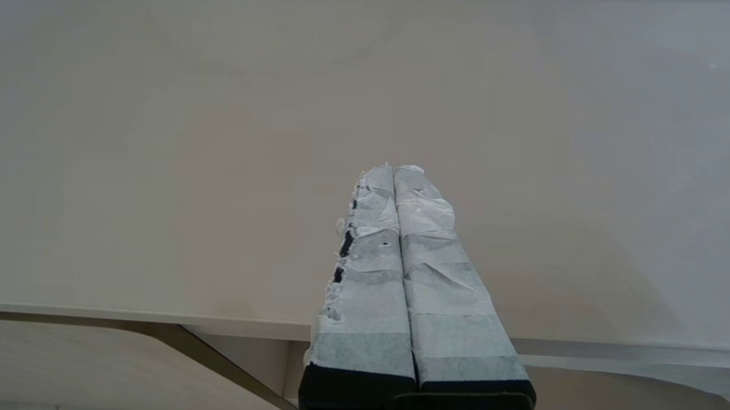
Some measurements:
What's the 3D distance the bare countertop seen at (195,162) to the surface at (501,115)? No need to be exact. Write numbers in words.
nineteen centimetres
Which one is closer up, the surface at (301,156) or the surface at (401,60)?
the surface at (301,156)
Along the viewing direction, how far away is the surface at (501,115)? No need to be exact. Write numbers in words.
twenty-eight centimetres
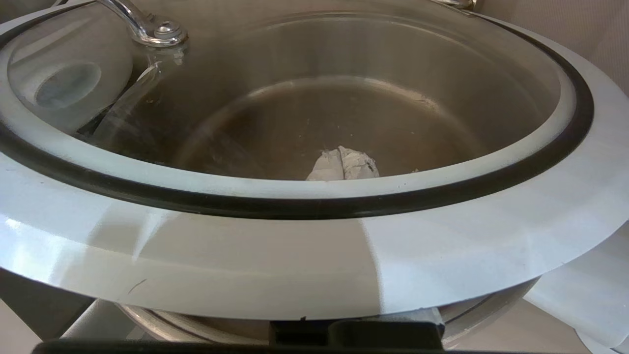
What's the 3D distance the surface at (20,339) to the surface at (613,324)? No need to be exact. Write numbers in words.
thirty-nine centimetres
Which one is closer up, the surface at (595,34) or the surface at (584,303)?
the surface at (584,303)
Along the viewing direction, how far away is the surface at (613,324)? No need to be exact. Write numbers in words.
fifteen centimetres
